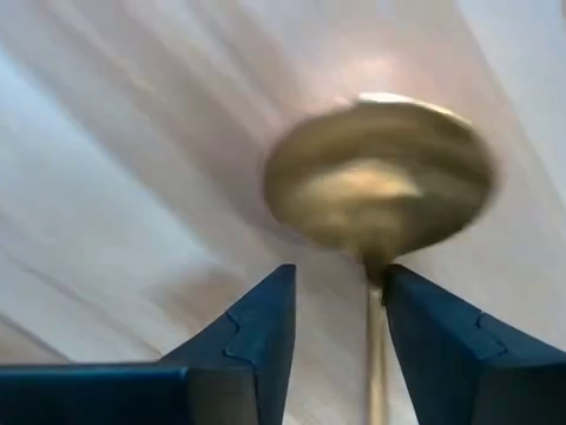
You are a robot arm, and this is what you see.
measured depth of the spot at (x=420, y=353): 7.9 cm.
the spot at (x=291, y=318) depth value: 9.2 cm.
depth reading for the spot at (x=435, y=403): 7.2 cm.
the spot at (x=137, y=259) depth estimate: 12.8 cm.
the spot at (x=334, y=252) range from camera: 11.0 cm.
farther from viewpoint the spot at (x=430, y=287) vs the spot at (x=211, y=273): The spot at (x=211, y=273).
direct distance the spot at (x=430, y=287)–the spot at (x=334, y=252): 3.1 cm.
